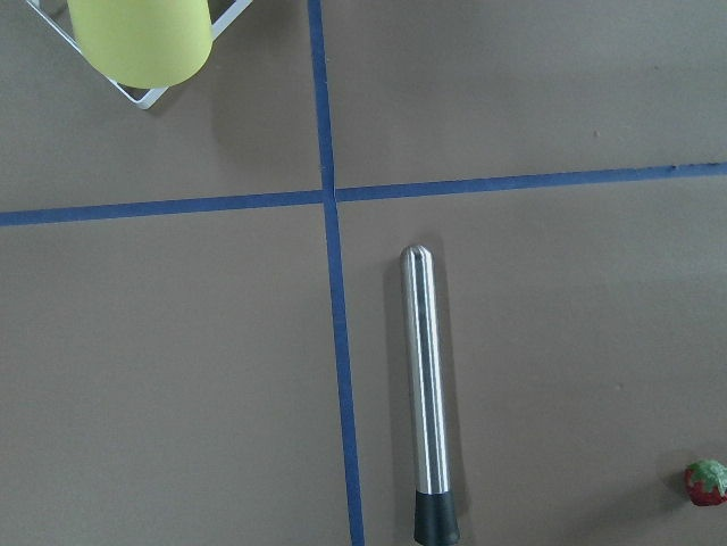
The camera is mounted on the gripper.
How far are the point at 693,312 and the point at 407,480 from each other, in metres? 0.251 m
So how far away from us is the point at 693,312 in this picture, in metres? 0.401 m
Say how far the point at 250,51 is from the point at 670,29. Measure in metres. 0.322 m
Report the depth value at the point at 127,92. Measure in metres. 0.369 m
